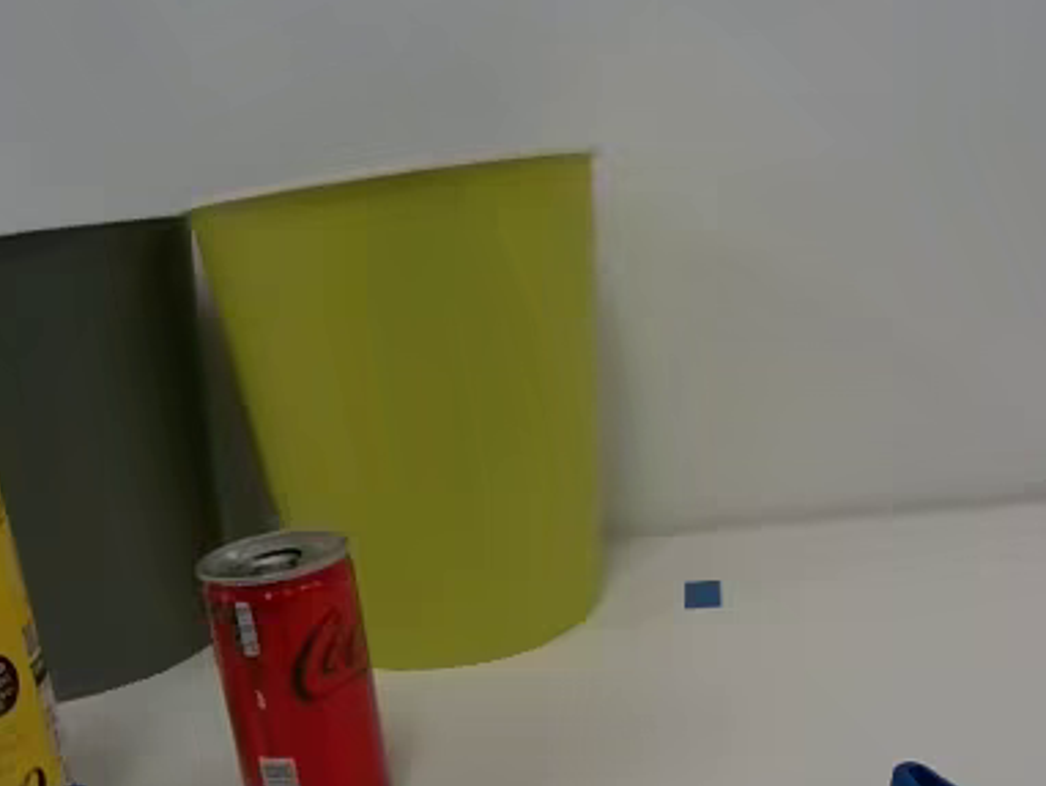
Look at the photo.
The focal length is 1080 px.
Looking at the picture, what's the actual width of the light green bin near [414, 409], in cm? 16.9 centimeters
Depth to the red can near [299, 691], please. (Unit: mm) 358 millimeters
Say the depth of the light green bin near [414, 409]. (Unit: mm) 476 millimeters
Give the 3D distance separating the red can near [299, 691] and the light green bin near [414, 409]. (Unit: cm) 16.0 centimeters
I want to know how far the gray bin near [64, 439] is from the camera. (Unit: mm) 505 millimeters
